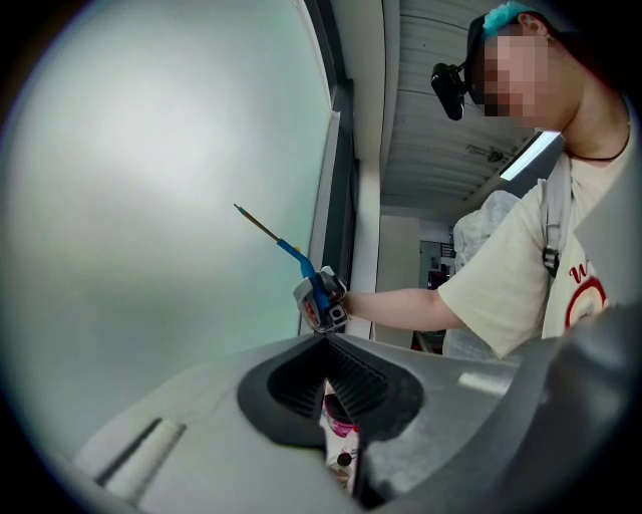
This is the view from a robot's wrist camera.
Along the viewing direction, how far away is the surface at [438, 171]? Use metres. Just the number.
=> 1.70
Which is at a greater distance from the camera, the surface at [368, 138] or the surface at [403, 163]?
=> surface at [403, 163]
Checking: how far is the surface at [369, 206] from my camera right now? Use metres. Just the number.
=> 1.48
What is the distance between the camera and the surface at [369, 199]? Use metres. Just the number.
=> 1.49
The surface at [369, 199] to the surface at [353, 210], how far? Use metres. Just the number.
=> 0.26
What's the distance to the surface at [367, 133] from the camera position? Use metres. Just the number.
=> 1.20
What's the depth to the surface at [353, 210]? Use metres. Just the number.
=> 1.42
